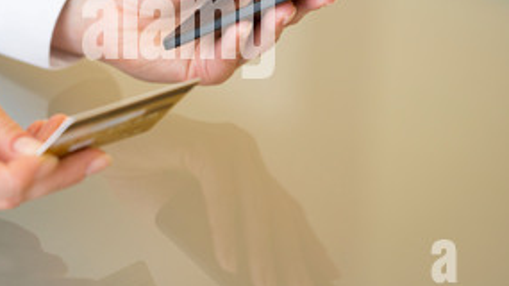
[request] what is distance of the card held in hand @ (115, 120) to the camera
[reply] That's 721 millimeters.
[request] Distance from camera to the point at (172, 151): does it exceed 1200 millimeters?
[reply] no
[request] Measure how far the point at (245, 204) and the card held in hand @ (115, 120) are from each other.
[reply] Somewhere around 102 millimeters.
